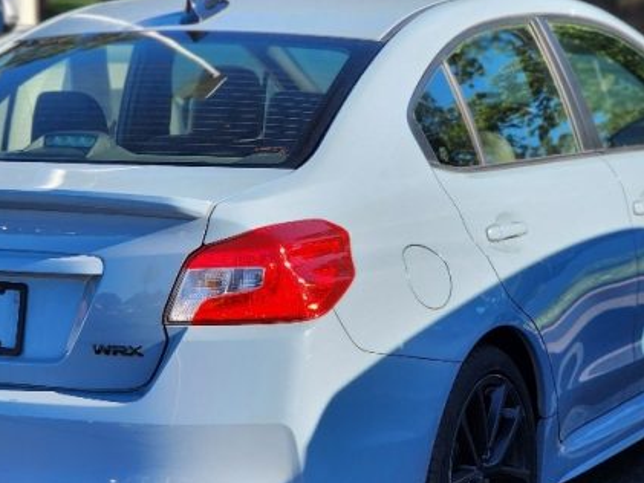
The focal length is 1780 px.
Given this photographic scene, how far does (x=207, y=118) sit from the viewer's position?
4.81 m

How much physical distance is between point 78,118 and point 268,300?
118cm

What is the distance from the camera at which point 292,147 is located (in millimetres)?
4527

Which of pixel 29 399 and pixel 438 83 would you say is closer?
pixel 29 399

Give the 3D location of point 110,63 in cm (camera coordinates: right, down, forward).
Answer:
(-63, -53, 525)

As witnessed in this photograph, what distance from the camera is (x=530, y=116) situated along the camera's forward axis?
5.41 m

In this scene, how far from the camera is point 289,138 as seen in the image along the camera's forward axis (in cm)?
458

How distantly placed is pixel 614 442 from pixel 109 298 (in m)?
2.12

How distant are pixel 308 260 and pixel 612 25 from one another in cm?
243

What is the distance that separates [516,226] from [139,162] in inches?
43.6

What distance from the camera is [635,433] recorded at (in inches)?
227

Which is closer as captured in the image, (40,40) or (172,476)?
(172,476)

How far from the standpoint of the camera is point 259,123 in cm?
470

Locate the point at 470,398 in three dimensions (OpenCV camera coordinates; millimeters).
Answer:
(387, 409, 4656)

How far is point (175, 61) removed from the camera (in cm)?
512

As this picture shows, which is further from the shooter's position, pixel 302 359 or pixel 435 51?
pixel 435 51

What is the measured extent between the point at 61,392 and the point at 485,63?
72.0 inches

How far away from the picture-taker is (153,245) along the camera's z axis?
4109 millimetres

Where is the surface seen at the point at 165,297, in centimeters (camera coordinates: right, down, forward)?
(-36, 13, 408)

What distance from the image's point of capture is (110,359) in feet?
13.5

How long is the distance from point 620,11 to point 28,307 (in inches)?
1174
